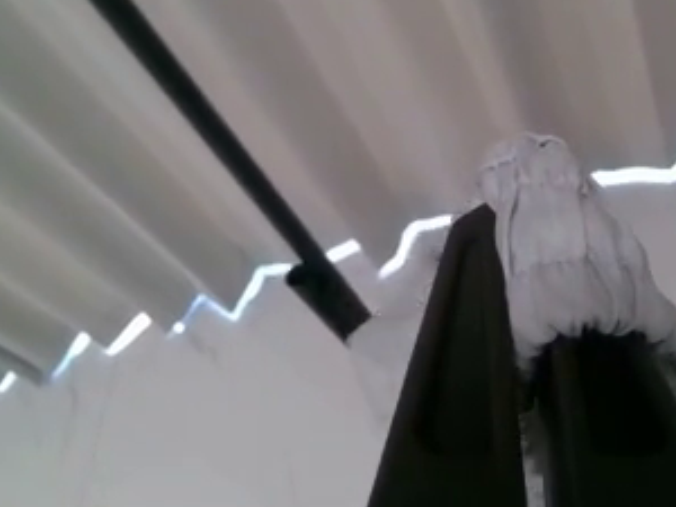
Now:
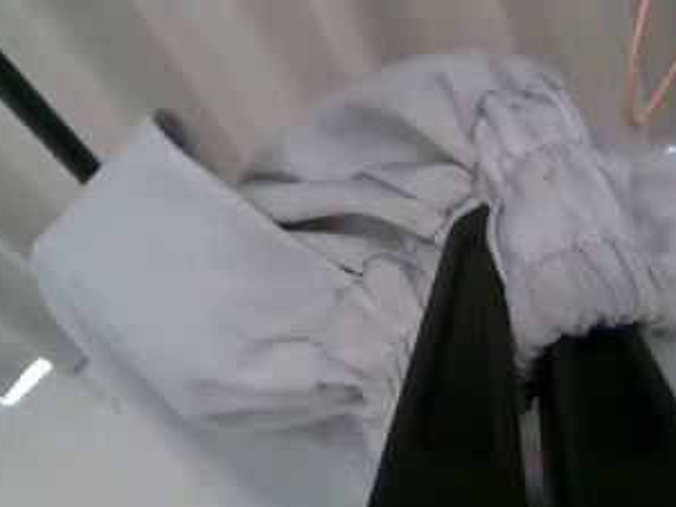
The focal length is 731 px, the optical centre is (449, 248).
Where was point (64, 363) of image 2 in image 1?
[162, 320]
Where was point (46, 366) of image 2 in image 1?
[147, 320]
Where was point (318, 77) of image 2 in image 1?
[426, 38]
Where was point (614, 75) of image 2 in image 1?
out of view
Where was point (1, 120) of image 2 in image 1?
[116, 73]
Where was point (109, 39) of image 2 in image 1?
out of view
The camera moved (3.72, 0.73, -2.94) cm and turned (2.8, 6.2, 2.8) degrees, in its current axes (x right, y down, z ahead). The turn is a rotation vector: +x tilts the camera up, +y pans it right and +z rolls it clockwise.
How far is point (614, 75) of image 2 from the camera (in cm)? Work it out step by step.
Same point in image 1: out of view, so can't triangulate
Estimated depth ≈ 137.0 cm
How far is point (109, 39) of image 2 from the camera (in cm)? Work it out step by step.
Same point in image 1: out of view, so can't triangulate
Estimated depth ≈ 113.1 cm
